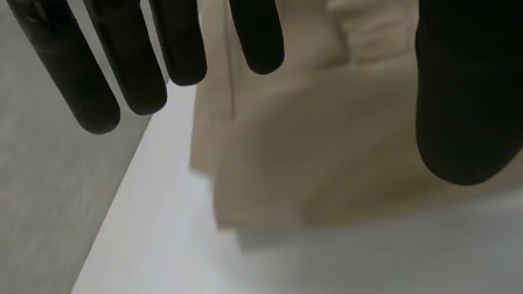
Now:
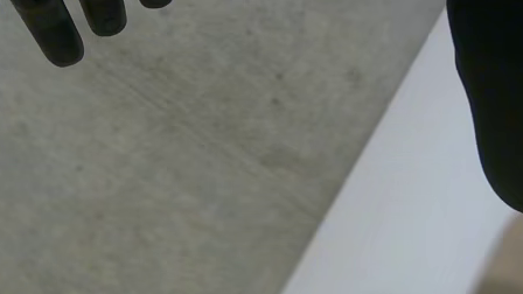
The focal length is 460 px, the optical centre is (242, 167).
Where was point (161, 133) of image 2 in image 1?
out of view
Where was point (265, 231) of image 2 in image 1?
[80, 144]
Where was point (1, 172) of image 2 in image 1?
out of view
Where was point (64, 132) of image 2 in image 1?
out of view
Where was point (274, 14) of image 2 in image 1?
out of view
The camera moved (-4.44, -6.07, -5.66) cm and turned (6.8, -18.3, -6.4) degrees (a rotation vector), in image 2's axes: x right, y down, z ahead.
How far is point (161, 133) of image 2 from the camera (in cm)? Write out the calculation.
Match in image 1: out of view, so can't triangulate
Estimated depth ≈ 62.5 cm
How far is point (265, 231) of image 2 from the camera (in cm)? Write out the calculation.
Match in image 1: (80, 144)
Lens distortion: small
With the camera's turn undone = (80, 144) rotated by (-6.8, 18.3, 6.4) degrees = (233, 190)
Parallax in y = 190 - 231 = -41 px
Pixels from centre = 190 - 167 = 23 px
Depth = (focal length × move down - pixels from centre × move ahead) / parallax = (460 × (-6.07) - 23 × (-5.66)) / (-41) = (-2792.2 - (-130.18)) / (-41) = -2662.02 / (-41) = 64.9 cm
